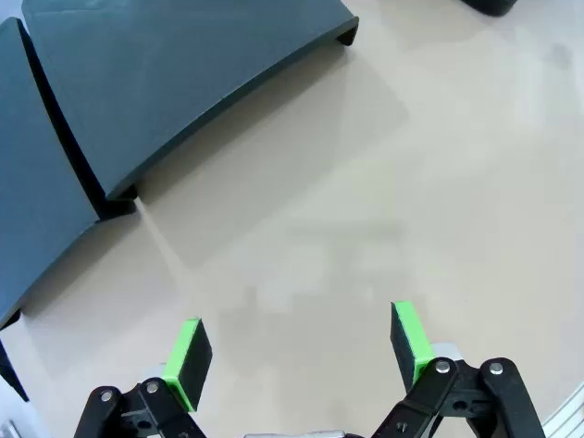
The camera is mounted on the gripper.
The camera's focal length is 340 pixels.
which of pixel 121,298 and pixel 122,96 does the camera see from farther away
Pixel 121,298
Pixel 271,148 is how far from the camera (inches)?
Approx. 10.2 inches
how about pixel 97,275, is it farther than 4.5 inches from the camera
Yes
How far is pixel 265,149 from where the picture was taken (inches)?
Approx. 10.3 inches
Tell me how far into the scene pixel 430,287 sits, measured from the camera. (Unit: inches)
Approx. 9.1 inches
